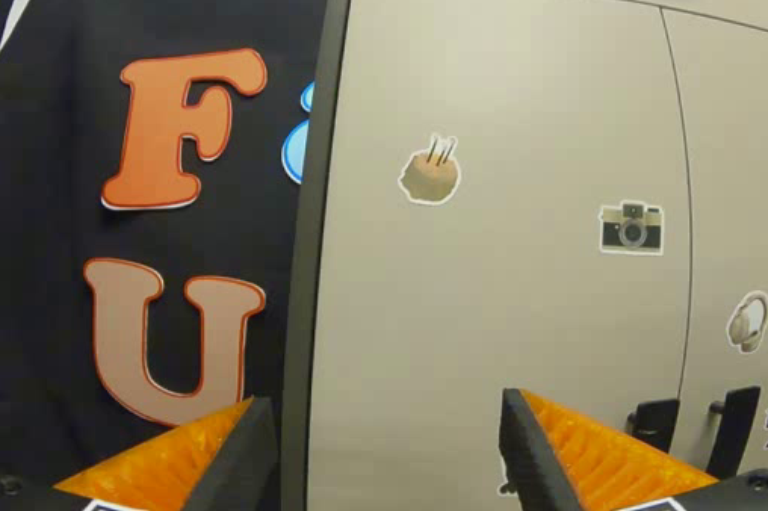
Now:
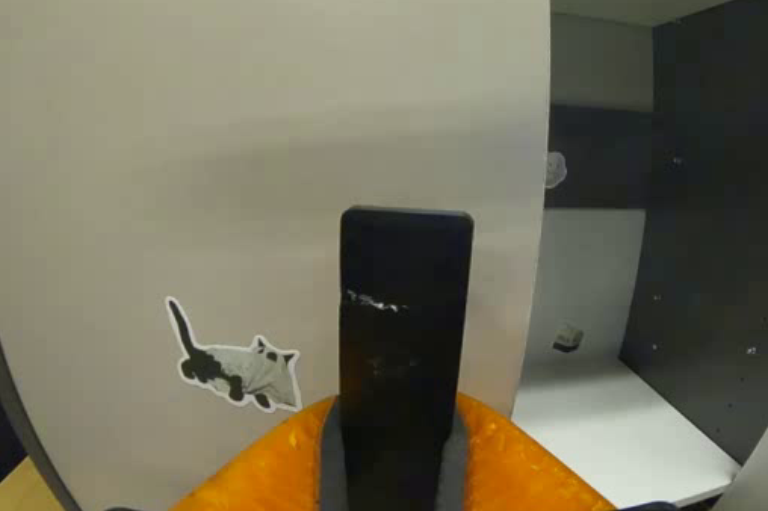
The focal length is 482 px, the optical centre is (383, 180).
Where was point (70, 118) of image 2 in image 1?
[420, 363]
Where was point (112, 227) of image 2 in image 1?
[448, 430]
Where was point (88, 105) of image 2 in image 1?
[437, 355]
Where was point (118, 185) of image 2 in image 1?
[458, 405]
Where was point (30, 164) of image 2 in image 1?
[379, 390]
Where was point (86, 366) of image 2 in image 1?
out of view
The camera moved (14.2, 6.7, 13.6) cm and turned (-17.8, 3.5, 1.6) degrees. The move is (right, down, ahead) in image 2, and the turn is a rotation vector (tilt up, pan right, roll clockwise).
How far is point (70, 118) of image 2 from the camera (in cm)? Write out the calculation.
Same point in image 1: (420, 363)
Lens distortion: too large to triangulate
Estimated depth: about 17.5 cm
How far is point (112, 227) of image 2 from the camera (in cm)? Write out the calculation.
Same point in image 1: (448, 430)
Lens distortion: too large to triangulate
Estimated depth: about 18.1 cm
